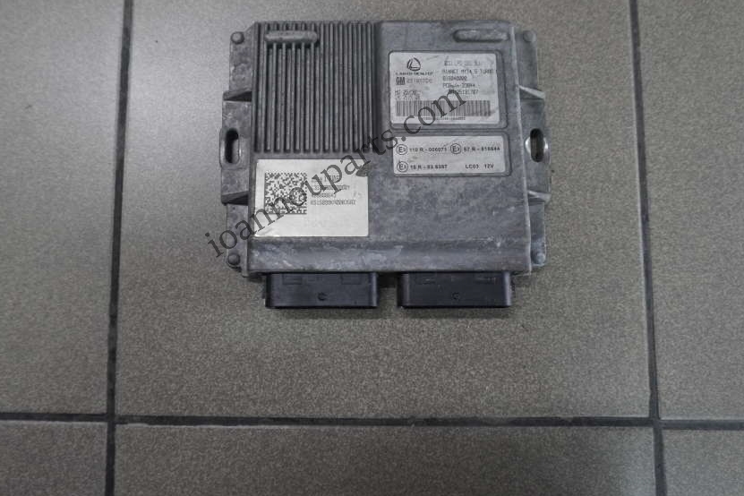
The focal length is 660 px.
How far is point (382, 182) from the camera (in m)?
0.378
